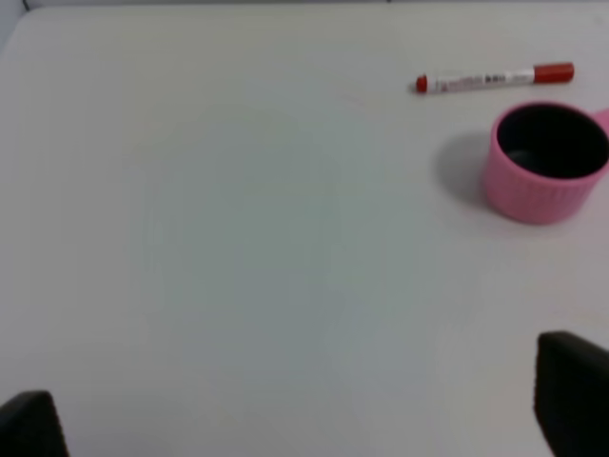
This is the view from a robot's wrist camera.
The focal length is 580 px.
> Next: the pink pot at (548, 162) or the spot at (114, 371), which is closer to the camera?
spot at (114, 371)
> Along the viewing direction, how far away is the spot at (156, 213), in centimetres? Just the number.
46.7
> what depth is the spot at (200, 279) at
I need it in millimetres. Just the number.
430
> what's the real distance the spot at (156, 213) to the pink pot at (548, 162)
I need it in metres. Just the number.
0.325
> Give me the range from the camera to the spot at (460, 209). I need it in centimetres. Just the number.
46.5
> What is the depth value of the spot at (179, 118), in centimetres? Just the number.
53.3
